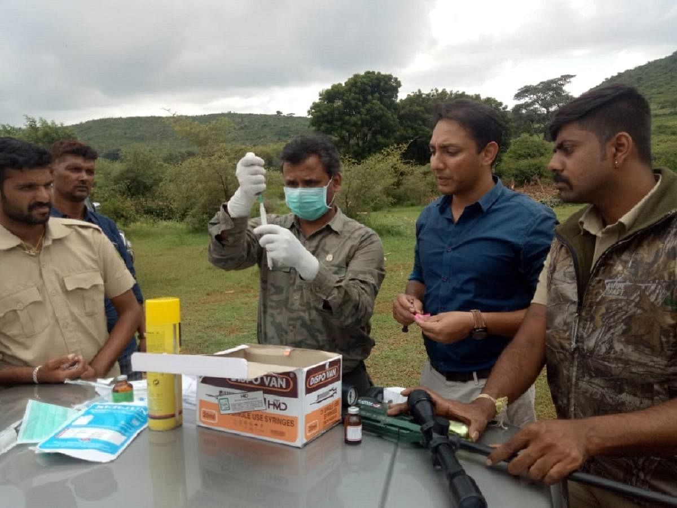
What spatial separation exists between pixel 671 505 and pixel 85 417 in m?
1.56

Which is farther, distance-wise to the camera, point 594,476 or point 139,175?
point 139,175

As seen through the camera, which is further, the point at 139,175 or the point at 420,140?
the point at 420,140

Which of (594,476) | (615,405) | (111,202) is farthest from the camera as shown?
(111,202)

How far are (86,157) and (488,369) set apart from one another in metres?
3.08

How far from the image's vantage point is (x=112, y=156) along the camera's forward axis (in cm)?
3556

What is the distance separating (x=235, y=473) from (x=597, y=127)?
4.82ft

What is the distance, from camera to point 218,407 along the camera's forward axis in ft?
5.08

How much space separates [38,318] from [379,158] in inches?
636

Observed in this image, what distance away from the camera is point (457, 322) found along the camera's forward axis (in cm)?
208

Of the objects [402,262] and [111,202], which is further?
[111,202]

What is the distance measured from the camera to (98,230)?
262cm

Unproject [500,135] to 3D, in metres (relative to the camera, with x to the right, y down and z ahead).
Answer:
(0.73, -0.53, 2.39)

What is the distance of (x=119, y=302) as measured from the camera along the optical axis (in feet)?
8.60

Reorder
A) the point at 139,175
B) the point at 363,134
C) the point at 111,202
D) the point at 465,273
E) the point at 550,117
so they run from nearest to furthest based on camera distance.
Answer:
the point at 550,117 → the point at 465,273 → the point at 111,202 → the point at 139,175 → the point at 363,134

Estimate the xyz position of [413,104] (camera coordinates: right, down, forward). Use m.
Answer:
(4.55, -9.01, 31.89)

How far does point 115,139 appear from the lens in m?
47.1

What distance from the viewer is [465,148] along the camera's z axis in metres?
2.31

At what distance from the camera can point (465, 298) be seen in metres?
2.28

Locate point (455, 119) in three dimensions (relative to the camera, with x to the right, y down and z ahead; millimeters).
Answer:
(520, -595, 2346)

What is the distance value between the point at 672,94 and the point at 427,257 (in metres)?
43.9

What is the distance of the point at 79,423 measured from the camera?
155 cm

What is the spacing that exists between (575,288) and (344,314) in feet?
2.76
